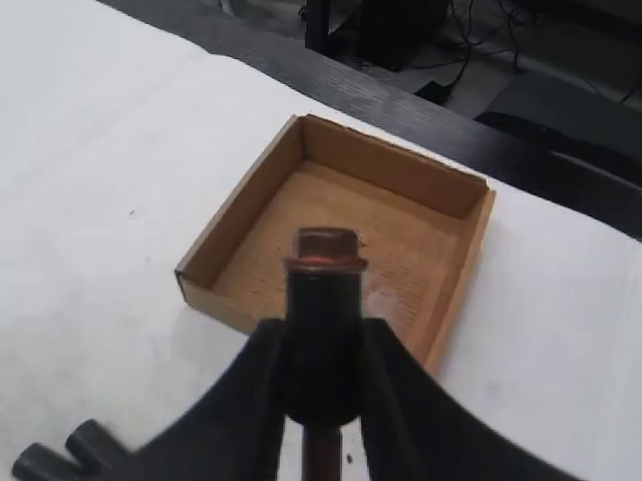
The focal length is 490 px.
Q: From where this photo was taken, how far away is the reddish-brown hex-headed bolt located at (325, 249), in inches? Number only.
A: 4.5
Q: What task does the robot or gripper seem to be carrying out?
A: It seems to be handling a black cylindrical part with a reddish-brown piece in it, perhaps assembling it or moving it to the box.
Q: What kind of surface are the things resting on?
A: A white tabletop
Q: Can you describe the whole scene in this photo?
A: A dark gripper reaches in from the bottom and appears to hold a black cylindrical part with a reddish-brown piece at its top. Behind it, an open brown box sits on a white surface, with two short black cylinders at the lower left. Dark equipment and cables can be seen beyond the surface's edge.
